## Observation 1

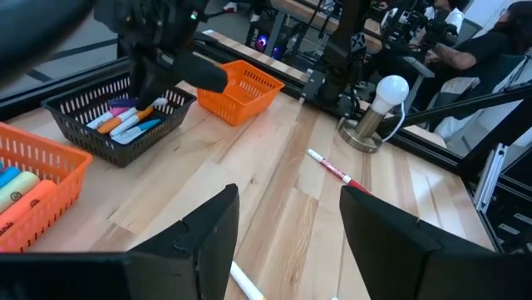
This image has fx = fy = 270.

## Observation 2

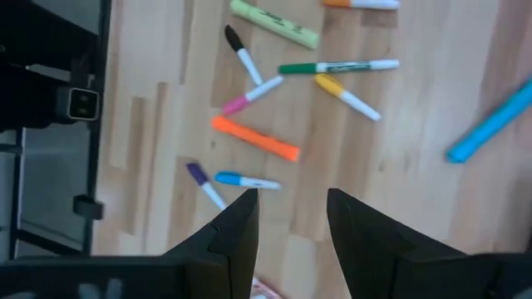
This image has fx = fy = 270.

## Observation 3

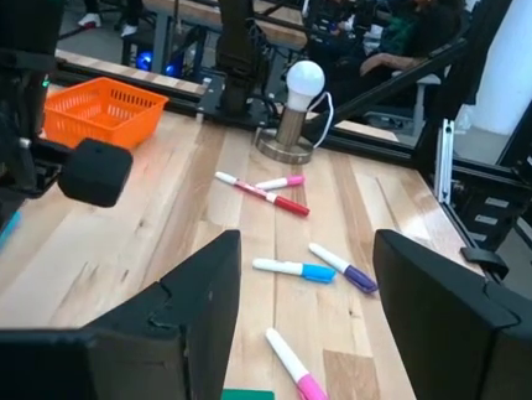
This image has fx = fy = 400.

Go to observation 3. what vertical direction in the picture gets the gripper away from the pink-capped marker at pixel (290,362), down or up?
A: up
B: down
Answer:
A
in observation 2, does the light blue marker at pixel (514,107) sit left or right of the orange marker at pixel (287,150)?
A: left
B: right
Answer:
B
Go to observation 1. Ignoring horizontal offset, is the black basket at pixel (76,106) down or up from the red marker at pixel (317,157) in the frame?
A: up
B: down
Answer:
A
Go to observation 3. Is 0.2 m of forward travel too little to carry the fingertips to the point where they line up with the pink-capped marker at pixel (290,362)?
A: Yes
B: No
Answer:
B
